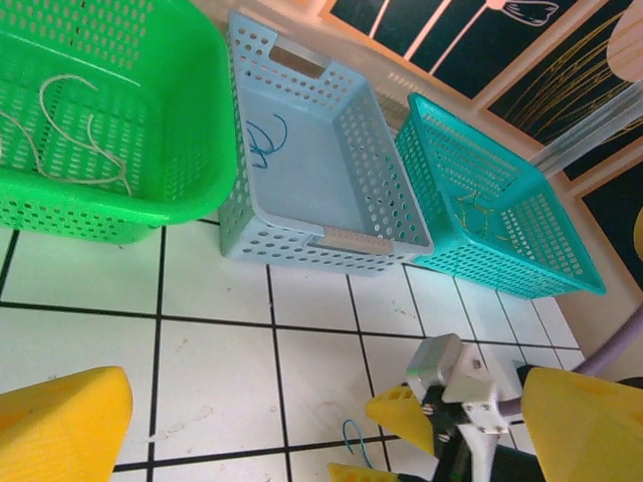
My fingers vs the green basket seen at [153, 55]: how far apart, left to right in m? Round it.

left by 0.17

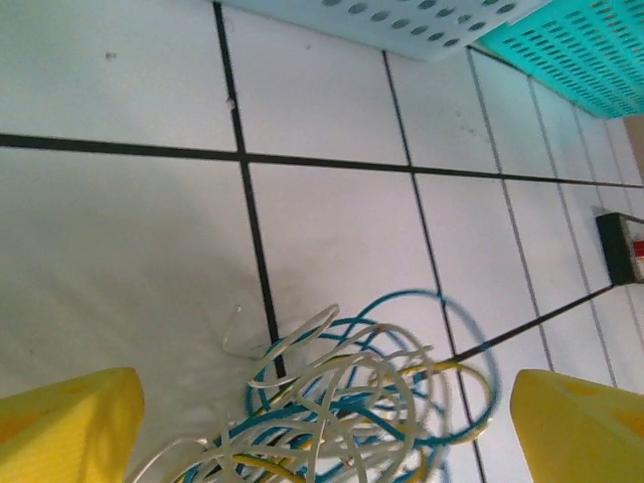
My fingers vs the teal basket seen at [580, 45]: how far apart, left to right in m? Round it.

right by 0.19

